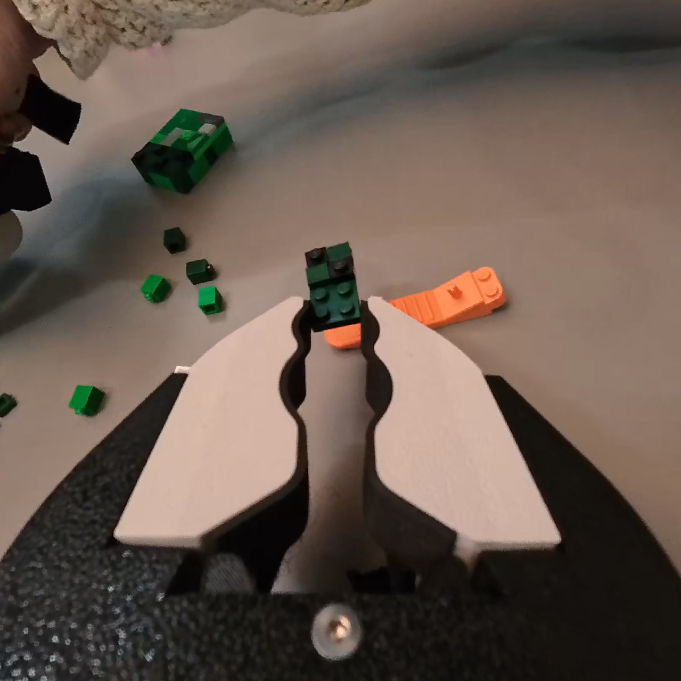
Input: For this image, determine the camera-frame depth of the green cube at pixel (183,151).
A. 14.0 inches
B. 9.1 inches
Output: B. 9.1 inches
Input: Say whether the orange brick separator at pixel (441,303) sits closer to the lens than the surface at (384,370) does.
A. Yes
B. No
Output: B. No
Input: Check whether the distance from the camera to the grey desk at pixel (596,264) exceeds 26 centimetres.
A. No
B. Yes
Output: A. No
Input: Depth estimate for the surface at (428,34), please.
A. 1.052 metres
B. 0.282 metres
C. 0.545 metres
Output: B. 0.282 metres
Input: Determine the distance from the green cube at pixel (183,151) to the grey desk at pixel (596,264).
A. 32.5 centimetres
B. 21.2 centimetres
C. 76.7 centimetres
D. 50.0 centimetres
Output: B. 21.2 centimetres
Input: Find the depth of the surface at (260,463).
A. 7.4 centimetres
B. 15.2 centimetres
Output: A. 7.4 centimetres
